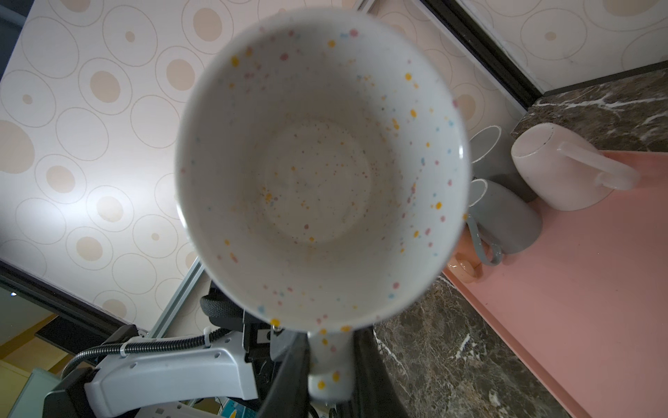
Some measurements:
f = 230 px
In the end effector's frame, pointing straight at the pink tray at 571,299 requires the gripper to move down.
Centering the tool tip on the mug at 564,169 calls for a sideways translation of 11.5 in right.
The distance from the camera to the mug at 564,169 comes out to 11.5 in.
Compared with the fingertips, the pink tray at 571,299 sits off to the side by 11.0 in right.
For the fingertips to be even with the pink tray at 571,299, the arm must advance 5.2 in.
